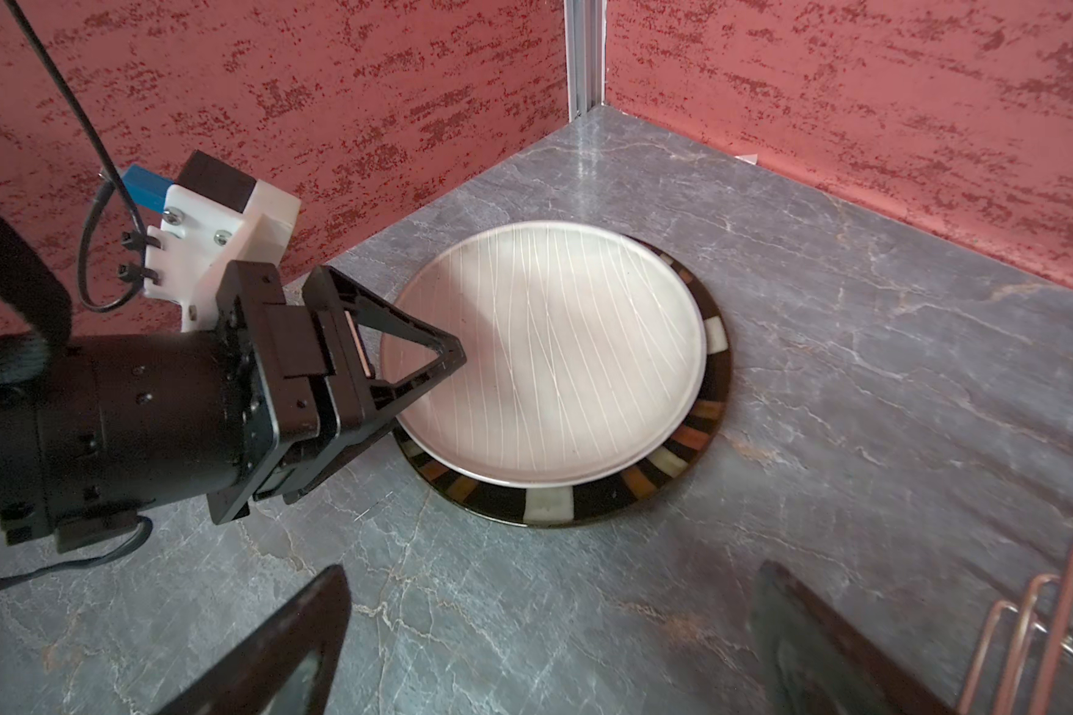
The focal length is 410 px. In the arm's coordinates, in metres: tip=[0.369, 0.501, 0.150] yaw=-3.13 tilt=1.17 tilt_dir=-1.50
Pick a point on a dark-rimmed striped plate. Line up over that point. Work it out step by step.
Dark-rimmed striped plate: at (598, 501)
Going straight down, the gripper lands at: (572, 660)
Offset right in the picture ≈ 0.018 m
Offset up in the picture ≈ 0.061 m
Picture right, in the arm's axes = (cos(yaw), sin(yaw)) = (cos(-3.13), sin(-3.13)) = (-1.000, -0.012)
Picture up, in the arm's axes = (-sin(yaw), cos(yaw)) = (0.012, -1.000)
Move = offset right × picture right + offset up × picture up = 0.018 × (-1.000, -0.012) + 0.061 × (0.012, -1.000) = (-0.017, -0.061) m
Goal = tip + move = (0.369, 0.501) + (-0.017, -0.061) = (0.352, 0.440) m
Distance to move = √((-0.017)² + (-0.061)²) = 0.063 m
Lined up before moving (within 0.02 m)? 0.063 ≥ 0.02, so no
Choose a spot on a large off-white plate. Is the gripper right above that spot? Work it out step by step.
Large off-white plate: at (548, 355)
Going straight down, the gripper lands at: (572, 660)
Offset right in the picture ≈ -0.007 m
Offset up in the picture ≈ 0.158 m
Picture right, in the arm's axes = (cos(yaw), sin(yaw)) = (cos(-3.13), sin(-3.13)) = (-1.000, -0.012)
Picture up, in the arm's axes = (-sin(yaw), cos(yaw)) = (0.012, -1.000)
Move = offset right × picture right + offset up × picture up = -0.007 × (-1.000, -0.012) + 0.158 × (0.012, -1.000) = (0.009, -0.158) m
Goal = tip + move = (0.369, 0.501) + (0.009, -0.158) = (0.378, 0.343) m
Distance to move = √(0.009² + (-0.158)²) = 0.158 m
Lined up (within 0.02 m)? 0.158 ≥ 0.02, so no
